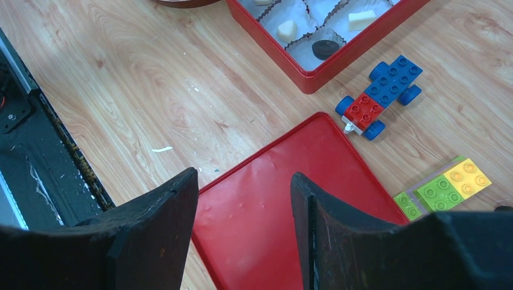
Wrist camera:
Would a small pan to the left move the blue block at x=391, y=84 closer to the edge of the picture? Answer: Yes
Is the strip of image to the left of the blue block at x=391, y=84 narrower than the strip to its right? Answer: No
